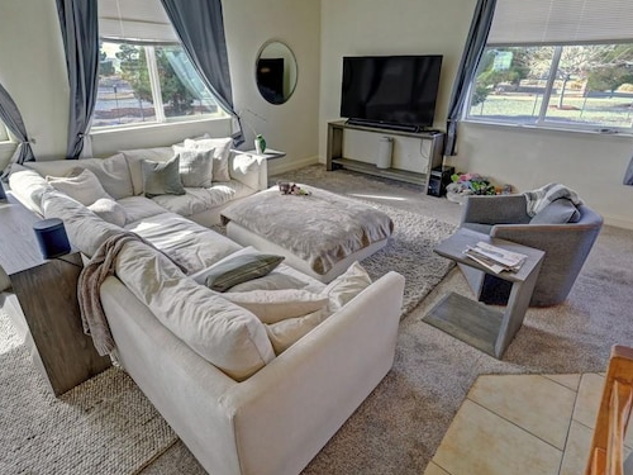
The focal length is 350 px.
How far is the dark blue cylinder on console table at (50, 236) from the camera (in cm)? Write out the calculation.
Endpoints: (45, 218), (58, 257)
True span ≈ 18.1 cm
Span in pixels = √((58 - 45)² + (257 - 218)²) = 41 px
Depth = focal length · true span / span in pixels = 350 · 18.1 / 41 = 154.5 cm
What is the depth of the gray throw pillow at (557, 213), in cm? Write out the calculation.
Endpoints: (532, 217), (579, 216)
True span ≈ 30.8 cm
Span in pixels = √((579 - 532)² + (217 - 216)²) = 47 px
Depth = focal length · true span / span in pixels = 350 · 30.8 / 47 = 229.4 cm
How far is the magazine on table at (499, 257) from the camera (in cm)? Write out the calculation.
Endpoints: (465, 250), (520, 267)
True span ≈ 31.7 cm
Span in pixels = √((520 - 465)² + (267 - 250)²) = 58 px
Depth = focal length · true span / span in pixels = 350 · 31.7 / 58 = 191.3 cm
